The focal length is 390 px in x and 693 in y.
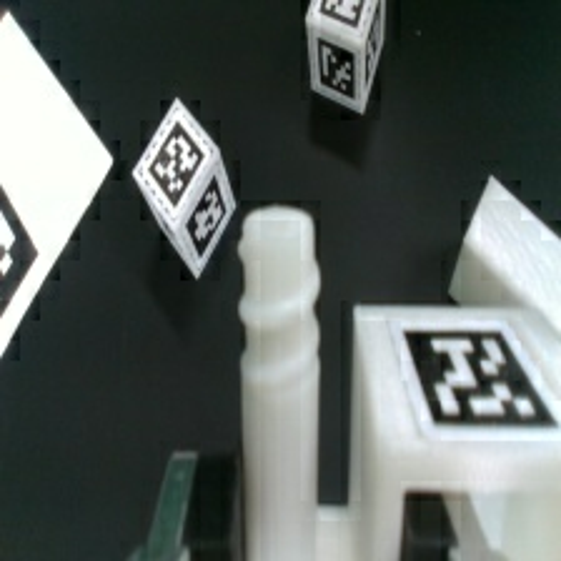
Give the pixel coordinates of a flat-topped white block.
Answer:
(464, 376)

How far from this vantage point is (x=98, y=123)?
241 millimetres

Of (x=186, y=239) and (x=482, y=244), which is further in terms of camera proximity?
(x=186, y=239)

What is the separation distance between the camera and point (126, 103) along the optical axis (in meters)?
0.241

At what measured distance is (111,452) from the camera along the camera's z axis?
7.44 inches

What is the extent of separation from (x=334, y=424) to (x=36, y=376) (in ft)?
0.505

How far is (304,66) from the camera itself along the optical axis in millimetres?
225

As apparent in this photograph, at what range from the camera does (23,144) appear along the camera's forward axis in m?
0.246

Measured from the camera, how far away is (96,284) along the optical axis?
0.699ft

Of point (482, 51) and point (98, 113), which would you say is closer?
point (482, 51)

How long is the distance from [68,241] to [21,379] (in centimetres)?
4.7

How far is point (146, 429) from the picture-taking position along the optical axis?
18.9 centimetres

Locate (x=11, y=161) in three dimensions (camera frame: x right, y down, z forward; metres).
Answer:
(-0.168, -0.040, 0.244)

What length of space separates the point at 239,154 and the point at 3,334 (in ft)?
0.456

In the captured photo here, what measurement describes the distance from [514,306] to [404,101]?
85 mm

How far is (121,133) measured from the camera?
236 mm

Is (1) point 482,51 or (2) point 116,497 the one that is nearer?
(2) point 116,497

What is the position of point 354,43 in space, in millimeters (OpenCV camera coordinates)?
(33, -62, 188)
